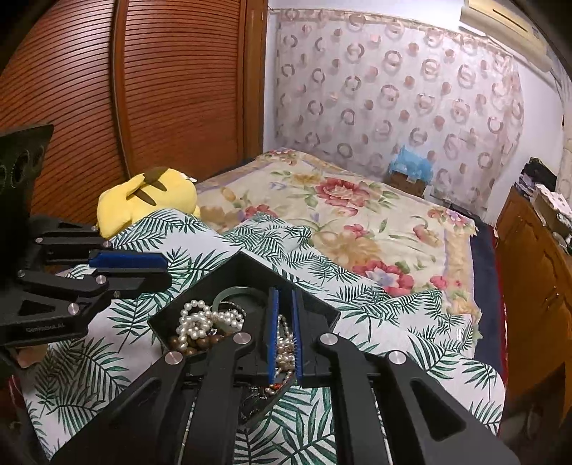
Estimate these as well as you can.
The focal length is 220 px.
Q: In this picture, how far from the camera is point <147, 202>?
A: 58.5 cm
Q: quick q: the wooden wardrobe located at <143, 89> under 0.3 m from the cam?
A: No
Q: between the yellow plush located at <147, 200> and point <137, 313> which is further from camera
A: The yellow plush located at <147, 200>
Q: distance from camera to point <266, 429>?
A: 14.4 cm
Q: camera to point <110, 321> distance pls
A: 21.0 cm
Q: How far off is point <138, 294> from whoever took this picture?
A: 10.9 cm
